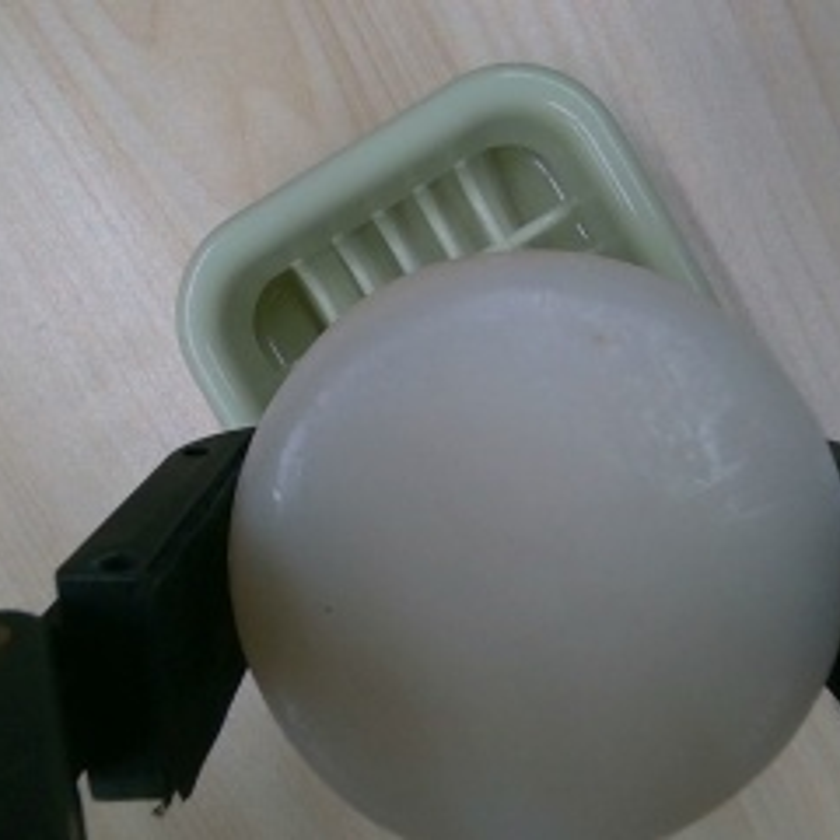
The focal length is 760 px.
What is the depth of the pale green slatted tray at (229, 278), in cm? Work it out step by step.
Physical size ≈ 8.1 cm
Edge pixels: (176, 302), (640, 167)
Size in the image = √((640 - 176)² + (302 - 167)²) = 483 px
Depth = focal length × physical size / size in the image = 760 × 8.1 / 483 = 12.7 cm
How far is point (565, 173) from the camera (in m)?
0.128
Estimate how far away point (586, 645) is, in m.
0.071
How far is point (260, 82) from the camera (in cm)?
15.6
